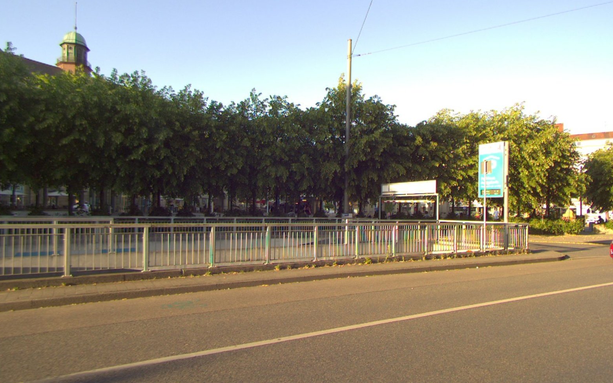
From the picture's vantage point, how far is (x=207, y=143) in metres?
19.9

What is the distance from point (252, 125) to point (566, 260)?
597 inches

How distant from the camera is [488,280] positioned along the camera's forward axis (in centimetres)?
850

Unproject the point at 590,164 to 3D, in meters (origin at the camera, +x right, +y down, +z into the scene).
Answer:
(22.00, -1.99, 30.70)

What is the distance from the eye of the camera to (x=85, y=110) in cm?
1703

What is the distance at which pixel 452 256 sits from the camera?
39.7 ft

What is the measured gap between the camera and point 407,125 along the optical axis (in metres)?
23.5

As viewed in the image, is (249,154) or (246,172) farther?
(249,154)

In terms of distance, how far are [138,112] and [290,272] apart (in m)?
12.9

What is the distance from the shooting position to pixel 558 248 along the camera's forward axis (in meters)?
16.4

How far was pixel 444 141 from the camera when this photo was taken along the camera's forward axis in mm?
24236

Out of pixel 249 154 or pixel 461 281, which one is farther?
pixel 249 154

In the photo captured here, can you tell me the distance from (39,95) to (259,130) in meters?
10.0

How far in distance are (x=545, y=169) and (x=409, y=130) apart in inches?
395

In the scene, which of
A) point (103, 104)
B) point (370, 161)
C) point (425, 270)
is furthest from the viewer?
point (370, 161)

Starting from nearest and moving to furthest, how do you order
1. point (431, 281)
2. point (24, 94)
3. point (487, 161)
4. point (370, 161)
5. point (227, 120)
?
1. point (431, 281)
2. point (487, 161)
3. point (24, 94)
4. point (227, 120)
5. point (370, 161)

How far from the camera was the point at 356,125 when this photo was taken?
2149cm

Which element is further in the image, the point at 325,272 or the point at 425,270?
the point at 425,270

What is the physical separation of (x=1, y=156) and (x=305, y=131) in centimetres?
1337

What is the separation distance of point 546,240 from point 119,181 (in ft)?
70.9

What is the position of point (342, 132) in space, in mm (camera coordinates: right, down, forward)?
(2069, -3354, 22884)

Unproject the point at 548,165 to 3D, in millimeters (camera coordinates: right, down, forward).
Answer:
(15724, -1641, 25662)

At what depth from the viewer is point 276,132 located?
21786 mm
